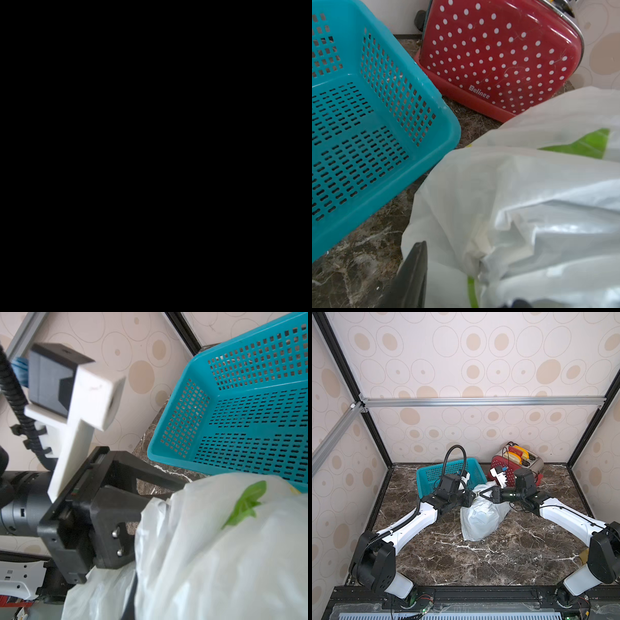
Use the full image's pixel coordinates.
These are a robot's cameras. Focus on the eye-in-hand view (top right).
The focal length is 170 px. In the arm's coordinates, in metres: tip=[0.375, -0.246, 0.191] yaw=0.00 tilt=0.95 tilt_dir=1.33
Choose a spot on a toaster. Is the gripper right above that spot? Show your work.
Toaster: pixel (498, 58)
Going straight down, the gripper lands at: (413, 244)
Gap right in the picture ≈ 0.094 m
Gap up in the picture ≈ 0.247 m
Picture right, in the arm's axes = (cos(yaw), sin(yaw)) = (cos(0.00), sin(0.00)) = (1.000, 0.000)
Picture up, in the arm's axes = (-sin(yaw), cos(yaw)) = (0.000, 1.000)
Move = gap right × picture right + gap up × picture up = 0.094 × (1.000, 0.000) + 0.247 × (0.000, 1.000) = (0.094, 0.247) m
New position = tip + move = (0.375, -0.246) + (0.094, 0.247) = (0.469, 0.001) m
Length of the move = √(0.094² + 0.247²) = 0.264 m
Lined up (within 0.02 m)? 0.264 ≥ 0.02, so no
